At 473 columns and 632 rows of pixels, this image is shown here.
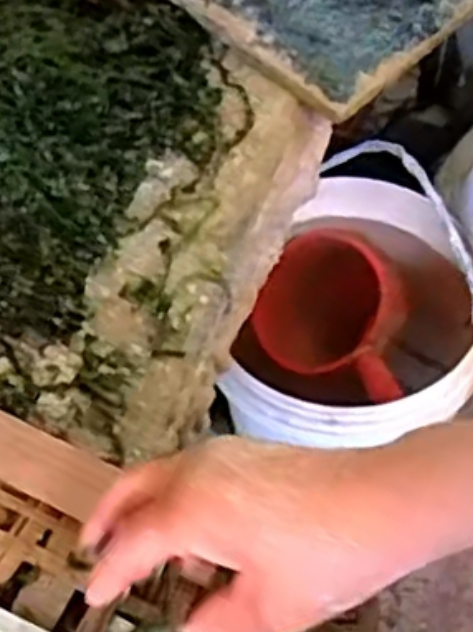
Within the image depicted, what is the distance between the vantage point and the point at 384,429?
99.4cm

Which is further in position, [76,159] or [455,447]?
[76,159]

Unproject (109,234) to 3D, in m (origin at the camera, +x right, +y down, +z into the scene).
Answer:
(-0.081, -0.053, 0.614)

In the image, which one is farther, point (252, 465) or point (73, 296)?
point (73, 296)

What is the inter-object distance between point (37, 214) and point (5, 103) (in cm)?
7.3

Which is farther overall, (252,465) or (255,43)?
(255,43)

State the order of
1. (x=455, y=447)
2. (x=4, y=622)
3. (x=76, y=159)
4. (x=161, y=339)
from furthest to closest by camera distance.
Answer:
(x=76, y=159), (x=161, y=339), (x=4, y=622), (x=455, y=447)

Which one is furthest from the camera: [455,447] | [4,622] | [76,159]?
[76,159]

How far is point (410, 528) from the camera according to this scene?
35.0 centimetres

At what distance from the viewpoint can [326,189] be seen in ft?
3.88

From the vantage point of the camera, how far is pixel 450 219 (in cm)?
104.5

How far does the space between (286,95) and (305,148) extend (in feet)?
0.13

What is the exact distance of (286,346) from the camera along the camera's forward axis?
1.17 m

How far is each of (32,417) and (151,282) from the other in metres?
0.11

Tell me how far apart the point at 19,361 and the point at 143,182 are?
14.9 centimetres

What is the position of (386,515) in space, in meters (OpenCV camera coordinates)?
(0.052, 0.069, 0.350)

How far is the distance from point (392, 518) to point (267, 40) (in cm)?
42.5

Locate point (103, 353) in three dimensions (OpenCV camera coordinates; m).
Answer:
(-0.078, 0.021, 0.566)

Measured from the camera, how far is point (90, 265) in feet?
1.99

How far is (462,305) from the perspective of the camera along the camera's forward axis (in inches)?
46.44

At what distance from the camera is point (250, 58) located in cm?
68.2

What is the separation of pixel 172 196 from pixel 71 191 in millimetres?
66

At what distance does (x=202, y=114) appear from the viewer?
664 millimetres
